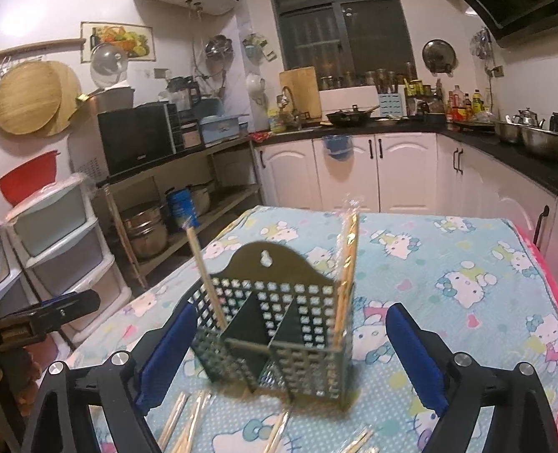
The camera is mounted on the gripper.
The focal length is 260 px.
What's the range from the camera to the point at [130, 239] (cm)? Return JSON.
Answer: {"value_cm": 90.3}
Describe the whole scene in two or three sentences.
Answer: A dark divided holder stands on a table covered with a patterned cloth, with a few thin sticks standing in it and more lying on the table. Behind it is a kitchen with white cabinets, a dark countertop, pots and bottles. Dark gripper fingers reach in from the lower left and lower right.
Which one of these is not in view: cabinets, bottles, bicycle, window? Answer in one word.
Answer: Bicycle
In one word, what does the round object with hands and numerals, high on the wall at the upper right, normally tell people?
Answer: Time
